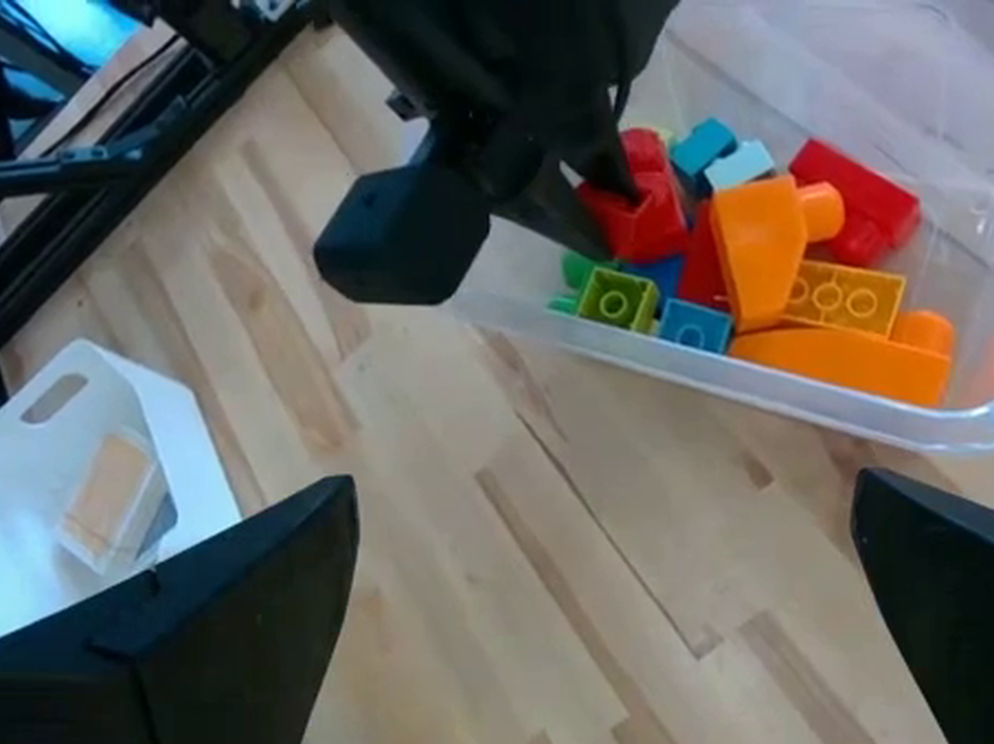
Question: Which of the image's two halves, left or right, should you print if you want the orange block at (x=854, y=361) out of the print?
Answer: left

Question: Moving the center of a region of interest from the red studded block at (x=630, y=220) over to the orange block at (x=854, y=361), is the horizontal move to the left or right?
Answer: right

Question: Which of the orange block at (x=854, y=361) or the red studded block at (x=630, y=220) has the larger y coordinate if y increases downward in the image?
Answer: the orange block

